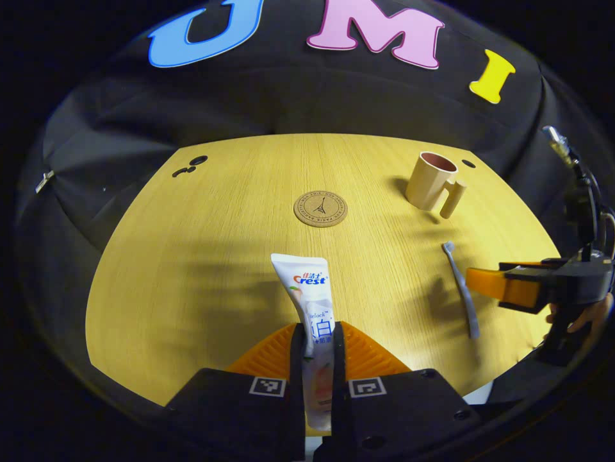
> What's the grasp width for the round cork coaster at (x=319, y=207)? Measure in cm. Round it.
9 centimeters
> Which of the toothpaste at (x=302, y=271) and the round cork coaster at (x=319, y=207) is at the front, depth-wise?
the toothpaste
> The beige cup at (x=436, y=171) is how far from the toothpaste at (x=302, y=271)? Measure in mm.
298 millimeters
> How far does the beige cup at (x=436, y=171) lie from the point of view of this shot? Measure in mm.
288 millimeters
